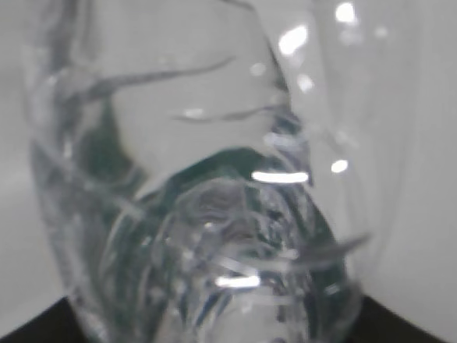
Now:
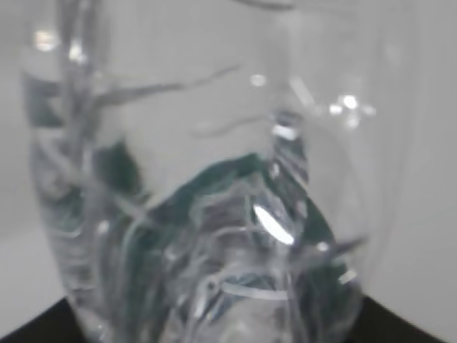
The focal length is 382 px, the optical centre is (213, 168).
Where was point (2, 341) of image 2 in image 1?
on the gripper
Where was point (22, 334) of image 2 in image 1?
on the gripper
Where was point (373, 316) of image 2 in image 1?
on the gripper
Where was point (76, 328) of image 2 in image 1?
on the gripper
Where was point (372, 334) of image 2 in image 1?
on the gripper
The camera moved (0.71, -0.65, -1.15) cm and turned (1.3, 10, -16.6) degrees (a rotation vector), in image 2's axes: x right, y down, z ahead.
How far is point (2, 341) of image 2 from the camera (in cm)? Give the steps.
Same point in image 1: it moves with the camera, so can't triangulate
Depth by eye ≈ 6.7 cm
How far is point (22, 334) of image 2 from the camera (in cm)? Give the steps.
Same point in image 1: it moves with the camera, so can't triangulate
Depth by eye ≈ 6.9 cm
